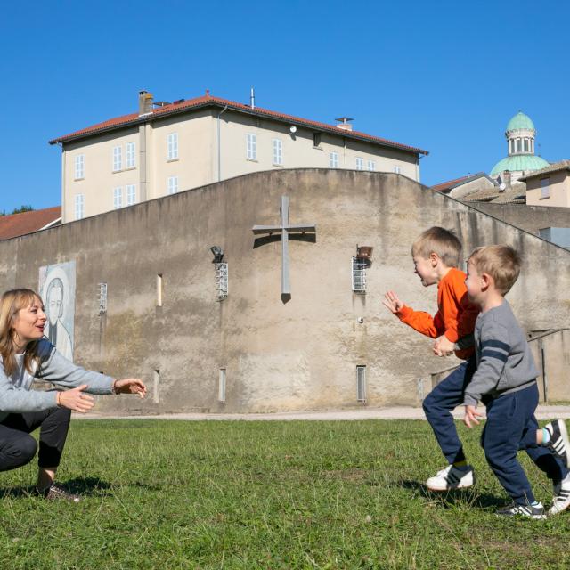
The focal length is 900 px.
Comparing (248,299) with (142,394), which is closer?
(142,394)

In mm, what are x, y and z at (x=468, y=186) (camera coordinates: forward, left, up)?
(75625, -15401, 8281)

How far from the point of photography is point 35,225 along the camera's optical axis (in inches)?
2424

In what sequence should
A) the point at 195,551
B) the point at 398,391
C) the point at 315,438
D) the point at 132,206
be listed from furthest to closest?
the point at 132,206, the point at 398,391, the point at 315,438, the point at 195,551

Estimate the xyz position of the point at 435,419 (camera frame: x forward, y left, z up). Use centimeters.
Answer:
(619, -104, -93)

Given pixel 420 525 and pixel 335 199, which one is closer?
pixel 420 525

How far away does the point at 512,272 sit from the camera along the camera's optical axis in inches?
226

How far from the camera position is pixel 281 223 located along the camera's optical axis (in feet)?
96.2

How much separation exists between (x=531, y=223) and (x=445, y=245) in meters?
37.0

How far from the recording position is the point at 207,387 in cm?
3069

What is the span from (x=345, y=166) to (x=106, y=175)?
1399cm

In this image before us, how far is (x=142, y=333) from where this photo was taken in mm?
33750

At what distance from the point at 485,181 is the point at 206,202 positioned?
168 ft

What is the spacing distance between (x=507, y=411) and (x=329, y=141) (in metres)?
47.8

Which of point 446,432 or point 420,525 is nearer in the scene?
point 420,525

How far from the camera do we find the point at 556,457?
18.8ft

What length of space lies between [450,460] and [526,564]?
191 centimetres

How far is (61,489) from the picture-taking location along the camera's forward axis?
6.64 metres

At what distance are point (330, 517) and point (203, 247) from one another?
2650 centimetres

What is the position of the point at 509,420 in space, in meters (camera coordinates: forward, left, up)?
(5.53, -1.38, -0.84)

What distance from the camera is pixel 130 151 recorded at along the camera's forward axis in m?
50.7

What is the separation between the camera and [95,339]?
119 ft

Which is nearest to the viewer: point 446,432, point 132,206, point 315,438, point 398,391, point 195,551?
point 195,551
